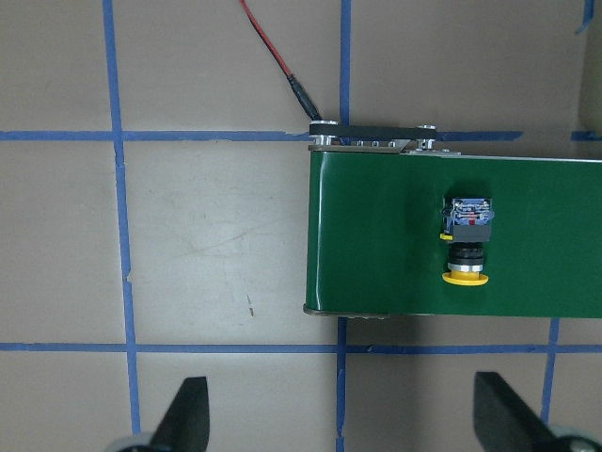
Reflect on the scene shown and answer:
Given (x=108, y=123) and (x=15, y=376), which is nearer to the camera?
(x=108, y=123)

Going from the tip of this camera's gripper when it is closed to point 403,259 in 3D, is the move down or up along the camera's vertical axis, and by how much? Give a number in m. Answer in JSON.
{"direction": "up", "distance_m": 0.028}

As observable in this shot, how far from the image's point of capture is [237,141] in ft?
1.510

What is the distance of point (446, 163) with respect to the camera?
39.3 cm

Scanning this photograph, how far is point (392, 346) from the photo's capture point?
49.9cm

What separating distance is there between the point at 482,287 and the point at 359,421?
225mm

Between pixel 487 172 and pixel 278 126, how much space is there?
0.210 meters

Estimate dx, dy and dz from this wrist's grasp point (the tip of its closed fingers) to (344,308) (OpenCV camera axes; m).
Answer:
(0.027, 0.019, 0.253)

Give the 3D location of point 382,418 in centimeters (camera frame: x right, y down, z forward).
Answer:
(9.3, 22.5, 51.5)

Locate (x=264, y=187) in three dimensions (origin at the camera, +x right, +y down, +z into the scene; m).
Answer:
(-0.042, -0.043, 0.469)

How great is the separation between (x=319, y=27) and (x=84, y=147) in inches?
10.83

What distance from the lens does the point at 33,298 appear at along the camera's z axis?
1.610 feet

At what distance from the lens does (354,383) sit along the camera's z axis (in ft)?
1.664

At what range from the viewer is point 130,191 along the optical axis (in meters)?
0.470

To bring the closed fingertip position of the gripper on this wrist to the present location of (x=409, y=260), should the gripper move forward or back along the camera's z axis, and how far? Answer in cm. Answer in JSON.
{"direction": "forward", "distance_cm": 24.8}

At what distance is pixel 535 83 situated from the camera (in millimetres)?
450

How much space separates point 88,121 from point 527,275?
18.33 inches

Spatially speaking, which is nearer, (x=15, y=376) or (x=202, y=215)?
(x=202, y=215)

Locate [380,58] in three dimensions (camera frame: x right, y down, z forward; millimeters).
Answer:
(79, -172, 445)

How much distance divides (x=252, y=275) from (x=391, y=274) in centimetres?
15.9

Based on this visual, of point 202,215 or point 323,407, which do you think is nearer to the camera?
point 202,215

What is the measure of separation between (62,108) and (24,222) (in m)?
0.132

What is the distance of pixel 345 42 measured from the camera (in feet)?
1.452

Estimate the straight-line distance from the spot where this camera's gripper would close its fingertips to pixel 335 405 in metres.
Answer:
0.384

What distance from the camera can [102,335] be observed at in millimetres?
499
